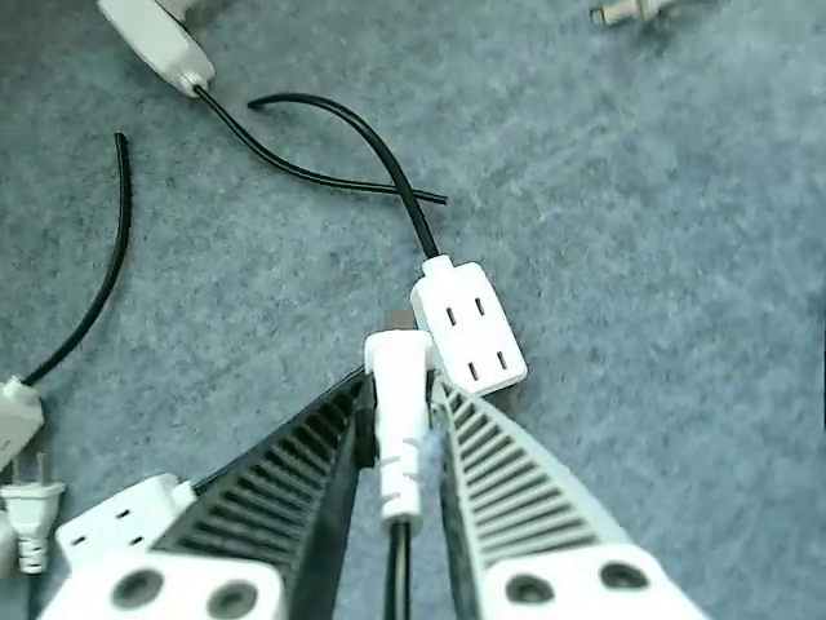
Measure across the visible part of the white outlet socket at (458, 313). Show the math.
Physical size ≈ 5.9 cm
Edge pixels: (434, 258), (493, 392)
Apparent size = √((493 − 434)² + (392 − 258)²) = 146 px
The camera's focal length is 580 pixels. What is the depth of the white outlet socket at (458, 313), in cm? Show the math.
Depth = focal length × physical size / apparent size = 580 × 5.9 / 146 = 23.4 cm
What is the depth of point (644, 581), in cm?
7.5
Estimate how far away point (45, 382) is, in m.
0.296
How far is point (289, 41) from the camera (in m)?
0.296
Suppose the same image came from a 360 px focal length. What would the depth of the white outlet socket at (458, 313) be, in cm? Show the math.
Depth = focal length × physical size / apparent size = 360 × 5.9 / 146 = 14.5 cm
